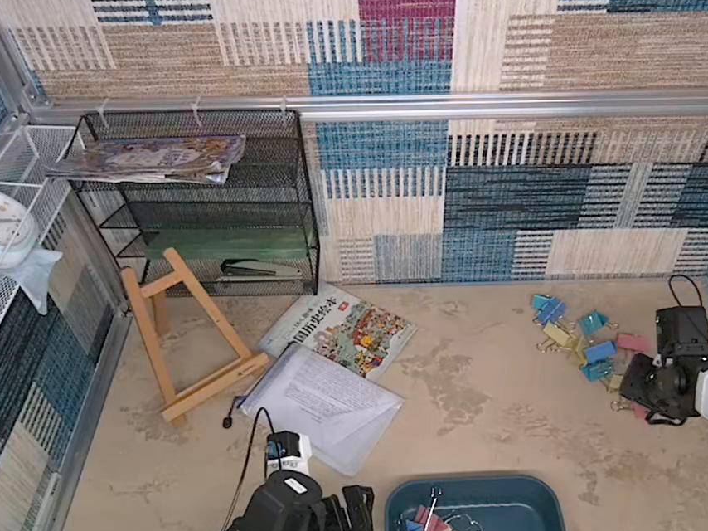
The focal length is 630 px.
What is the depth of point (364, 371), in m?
1.096
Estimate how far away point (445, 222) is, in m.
1.159
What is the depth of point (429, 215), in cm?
114.3
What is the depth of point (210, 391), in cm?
102.8
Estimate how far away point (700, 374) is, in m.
0.710
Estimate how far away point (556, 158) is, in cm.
106.0
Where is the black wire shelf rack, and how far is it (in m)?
(259, 221), 1.139 m
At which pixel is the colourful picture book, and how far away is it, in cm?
(365, 336), 113.9 cm
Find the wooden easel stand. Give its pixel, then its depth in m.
(249, 364), 1.050 m
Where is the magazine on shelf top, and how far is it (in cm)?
(194, 159), 88.7 cm
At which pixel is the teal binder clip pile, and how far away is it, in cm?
(594, 320), 111.2 cm
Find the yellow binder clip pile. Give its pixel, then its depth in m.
(557, 334), 1.140 m
